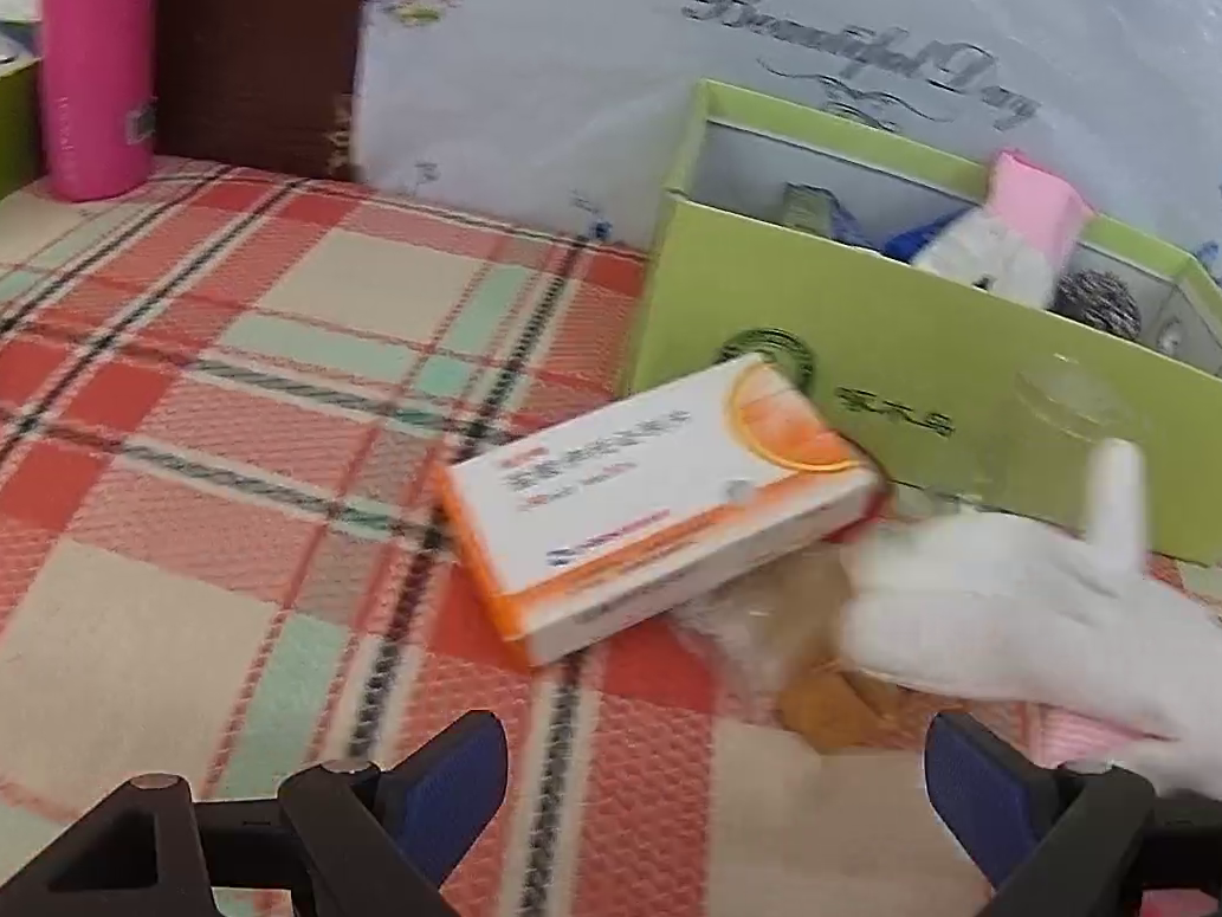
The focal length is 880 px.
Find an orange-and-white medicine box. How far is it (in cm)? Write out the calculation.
Position in the image: (657, 515)
Endpoints: (471, 576), (825, 423)
Size in the image = √((825 − 471)² + (576 − 423)²) = 386 px
Actual size ≈ 11.5 cm
Depth = focal length × actual size ÷ size in the image = 880 × 11.5 ÷ 386 = 26.2 cm
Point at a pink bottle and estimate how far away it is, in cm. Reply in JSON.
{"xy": [101, 12], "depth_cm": 29.5}
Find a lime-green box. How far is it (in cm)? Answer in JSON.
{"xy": [962, 408], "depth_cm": 31.3}
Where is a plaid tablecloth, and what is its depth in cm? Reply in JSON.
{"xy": [172, 538], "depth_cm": 22.7}
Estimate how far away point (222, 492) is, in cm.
24.5
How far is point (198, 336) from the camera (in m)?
0.291
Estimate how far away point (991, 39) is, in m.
0.360
